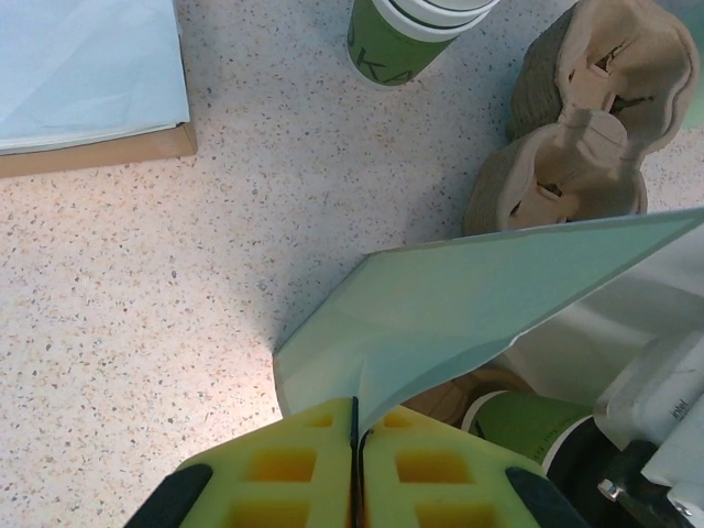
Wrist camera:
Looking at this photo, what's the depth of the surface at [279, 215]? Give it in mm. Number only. 331
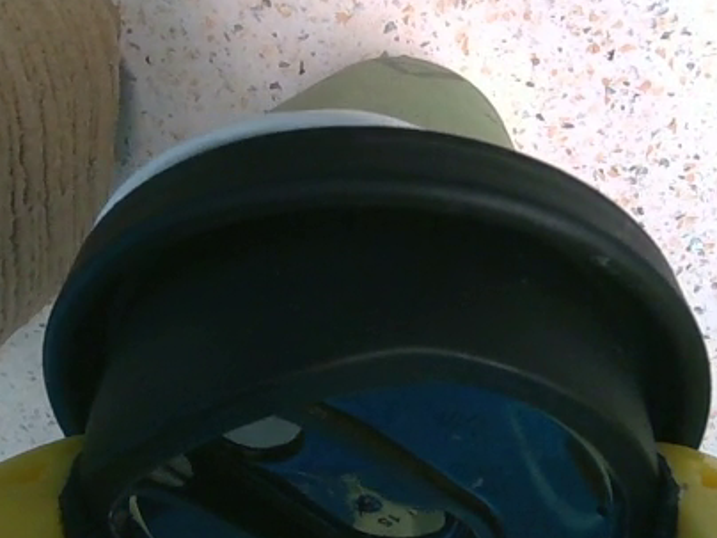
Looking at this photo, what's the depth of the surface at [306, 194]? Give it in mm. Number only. 71
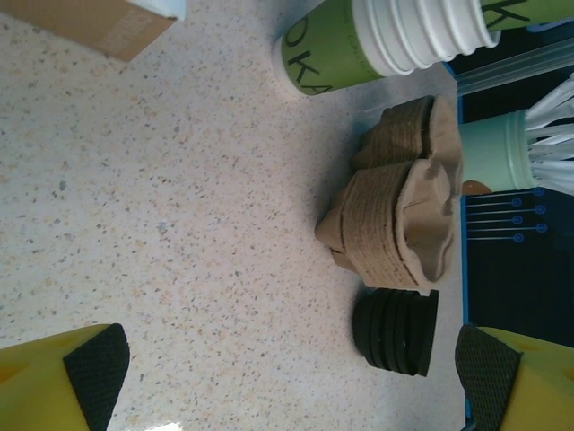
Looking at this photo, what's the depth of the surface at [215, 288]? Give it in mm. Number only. 263
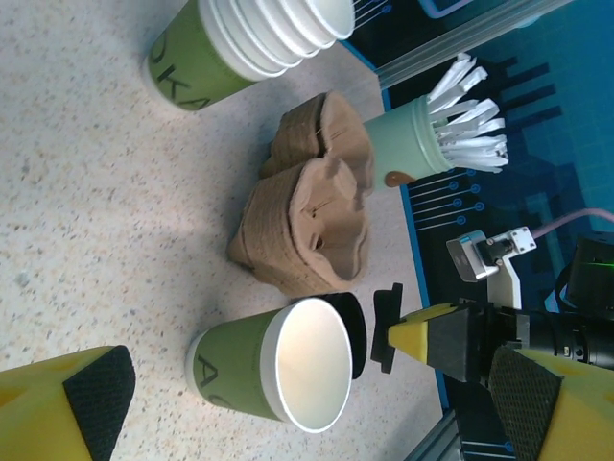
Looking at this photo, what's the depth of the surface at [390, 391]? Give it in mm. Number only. 551
